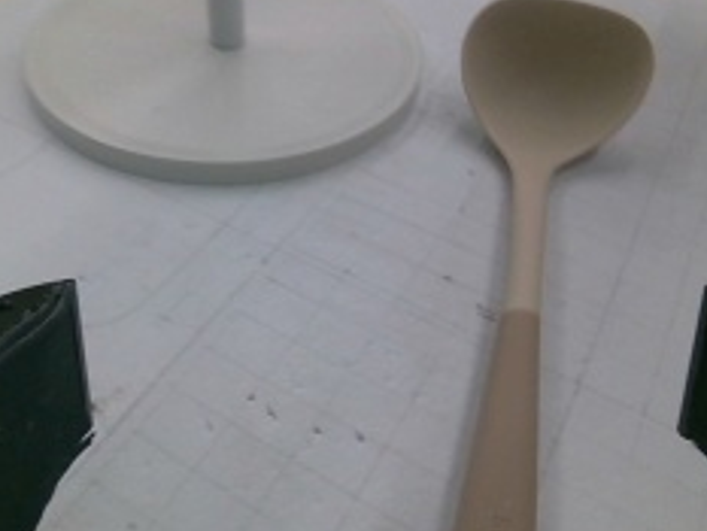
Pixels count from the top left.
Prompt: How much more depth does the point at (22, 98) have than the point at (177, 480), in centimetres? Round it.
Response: Seen from the camera, the point at (22, 98) lies further off than the point at (177, 480) by about 12 centimeters.

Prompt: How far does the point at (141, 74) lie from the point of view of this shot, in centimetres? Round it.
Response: From the viewpoint of this photo, the point at (141, 74) is 33 centimeters away.

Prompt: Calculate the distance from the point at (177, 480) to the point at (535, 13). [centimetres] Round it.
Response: A string stretched from the point at (177, 480) to the point at (535, 13) would measure 25 centimeters.

